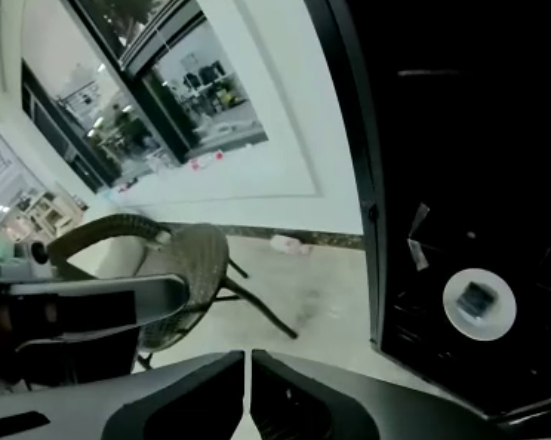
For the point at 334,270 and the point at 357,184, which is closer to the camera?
the point at 357,184

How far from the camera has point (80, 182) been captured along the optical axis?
8.547ft

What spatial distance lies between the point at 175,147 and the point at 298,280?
1.099 metres

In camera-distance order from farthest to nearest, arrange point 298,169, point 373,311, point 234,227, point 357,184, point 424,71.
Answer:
point 234,227
point 298,169
point 373,311
point 357,184
point 424,71

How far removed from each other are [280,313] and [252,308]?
0.122m

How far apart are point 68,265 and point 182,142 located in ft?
3.517

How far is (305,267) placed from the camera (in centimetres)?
88.2

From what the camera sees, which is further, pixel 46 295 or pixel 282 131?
pixel 282 131

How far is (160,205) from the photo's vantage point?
1.326m

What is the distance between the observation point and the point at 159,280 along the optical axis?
0.342ft

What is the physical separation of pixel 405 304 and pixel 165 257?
654mm

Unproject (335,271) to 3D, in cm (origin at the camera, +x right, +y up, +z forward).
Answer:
(22.5, -19.0, 81.5)

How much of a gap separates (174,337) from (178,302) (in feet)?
1.222

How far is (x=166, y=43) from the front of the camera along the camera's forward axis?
2.713ft

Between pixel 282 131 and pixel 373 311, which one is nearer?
pixel 373 311

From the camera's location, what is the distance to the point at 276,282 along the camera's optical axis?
0.880 meters

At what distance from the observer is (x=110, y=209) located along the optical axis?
1.635 meters

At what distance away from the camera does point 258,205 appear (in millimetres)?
930

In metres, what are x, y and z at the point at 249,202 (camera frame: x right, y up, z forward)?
(-0.108, 0.076, 0.945)

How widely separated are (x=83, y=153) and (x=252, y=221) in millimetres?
2450

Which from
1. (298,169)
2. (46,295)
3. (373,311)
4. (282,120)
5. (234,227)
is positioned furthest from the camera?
(234,227)

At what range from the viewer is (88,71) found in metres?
1.050

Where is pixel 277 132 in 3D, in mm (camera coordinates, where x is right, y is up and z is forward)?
(9, 253, 637)
